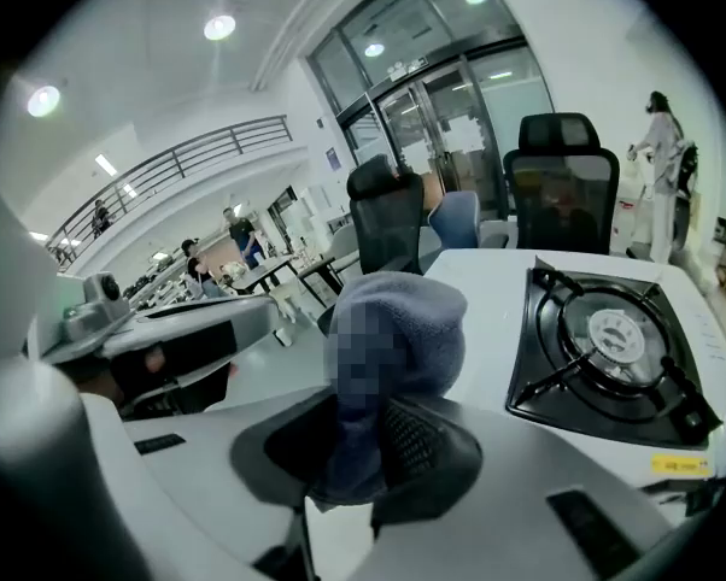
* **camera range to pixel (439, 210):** 120.3 cm
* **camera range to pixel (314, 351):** 159.0 cm
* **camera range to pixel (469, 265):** 42.2 cm
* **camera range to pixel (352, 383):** 9.0 cm
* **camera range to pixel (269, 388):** 136.4 cm
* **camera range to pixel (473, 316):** 29.1 cm
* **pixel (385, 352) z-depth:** 8.9 cm
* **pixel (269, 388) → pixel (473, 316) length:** 168.4 cm
